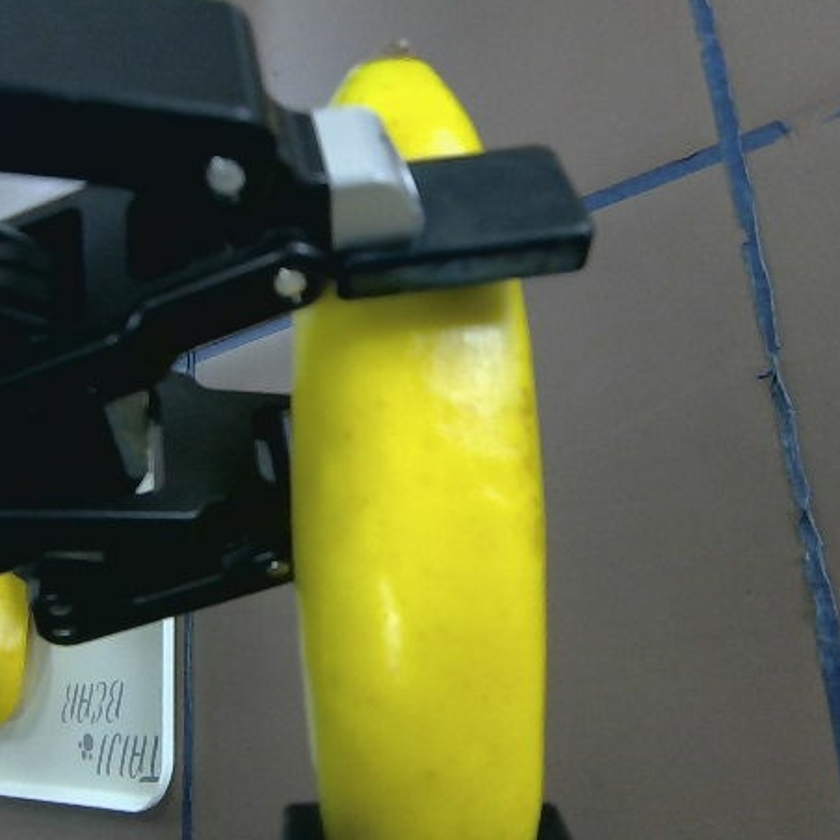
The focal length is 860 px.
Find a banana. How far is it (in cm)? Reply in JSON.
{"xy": [417, 491], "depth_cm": 12.1}
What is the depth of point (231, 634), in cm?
56.6
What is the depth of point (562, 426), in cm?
43.7
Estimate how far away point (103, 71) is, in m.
0.099
